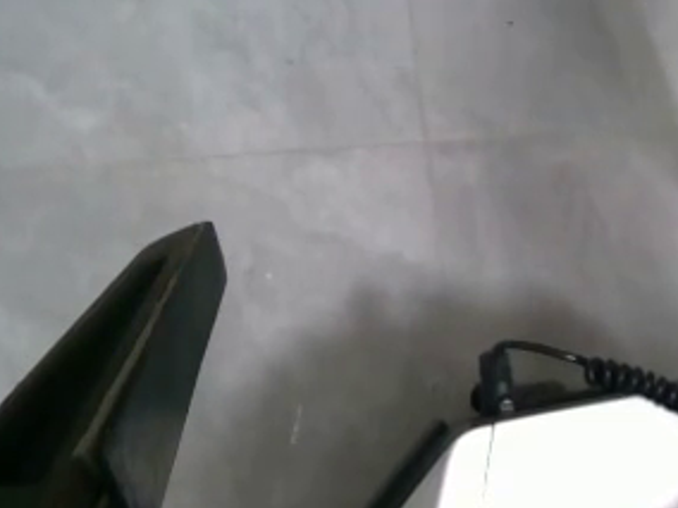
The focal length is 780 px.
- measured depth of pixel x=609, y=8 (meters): 0.889
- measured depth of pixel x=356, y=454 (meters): 0.801
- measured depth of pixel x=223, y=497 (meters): 0.785
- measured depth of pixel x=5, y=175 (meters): 0.809
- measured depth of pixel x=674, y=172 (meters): 0.868
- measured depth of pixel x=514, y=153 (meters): 0.855
